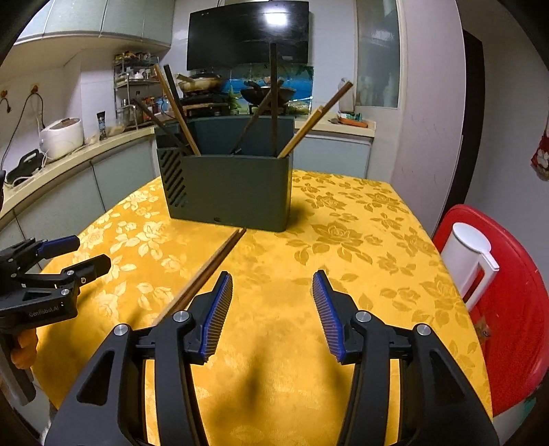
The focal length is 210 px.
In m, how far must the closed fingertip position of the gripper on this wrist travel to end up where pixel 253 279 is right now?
0.116

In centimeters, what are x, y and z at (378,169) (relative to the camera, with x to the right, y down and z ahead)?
(46.4, -24.3, 82.3)

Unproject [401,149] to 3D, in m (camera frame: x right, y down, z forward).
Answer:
(0.470, -0.276, 0.633)

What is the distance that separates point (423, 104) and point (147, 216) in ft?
2.962

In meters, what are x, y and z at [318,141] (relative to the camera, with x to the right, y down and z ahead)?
(0.217, -0.393, 0.925)

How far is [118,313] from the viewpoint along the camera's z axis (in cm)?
17.7

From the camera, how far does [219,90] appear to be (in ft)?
3.606

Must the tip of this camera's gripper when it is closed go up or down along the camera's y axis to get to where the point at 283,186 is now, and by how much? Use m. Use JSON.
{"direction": "up", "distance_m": 0.089}

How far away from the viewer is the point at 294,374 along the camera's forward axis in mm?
145

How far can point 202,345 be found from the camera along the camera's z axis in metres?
0.066

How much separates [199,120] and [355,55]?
144.5cm

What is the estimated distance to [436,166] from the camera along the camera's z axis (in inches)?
24.80

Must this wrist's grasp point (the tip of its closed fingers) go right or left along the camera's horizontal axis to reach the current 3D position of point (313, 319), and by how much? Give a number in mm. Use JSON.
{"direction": "right", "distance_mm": 40}

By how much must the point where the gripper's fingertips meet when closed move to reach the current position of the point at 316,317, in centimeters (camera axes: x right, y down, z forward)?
(4.3, 5.6, 6.6)

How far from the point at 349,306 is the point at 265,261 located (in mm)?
185

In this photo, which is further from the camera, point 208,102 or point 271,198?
point 208,102

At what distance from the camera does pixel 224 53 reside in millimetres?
1043

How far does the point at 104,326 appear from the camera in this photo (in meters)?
0.157

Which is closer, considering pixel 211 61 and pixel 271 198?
pixel 271 198

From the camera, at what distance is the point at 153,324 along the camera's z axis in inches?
6.87

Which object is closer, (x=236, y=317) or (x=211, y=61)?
(x=236, y=317)

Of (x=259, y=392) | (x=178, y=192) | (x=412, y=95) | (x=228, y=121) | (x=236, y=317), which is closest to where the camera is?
(x=259, y=392)

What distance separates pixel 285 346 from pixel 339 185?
0.420m

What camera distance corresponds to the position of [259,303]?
21.1 centimetres

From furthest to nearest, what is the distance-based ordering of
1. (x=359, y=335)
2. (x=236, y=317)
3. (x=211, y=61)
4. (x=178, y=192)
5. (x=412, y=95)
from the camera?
(x=211, y=61) → (x=412, y=95) → (x=178, y=192) → (x=236, y=317) → (x=359, y=335)

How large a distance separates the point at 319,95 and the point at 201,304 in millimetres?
1548

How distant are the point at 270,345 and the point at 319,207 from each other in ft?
0.921
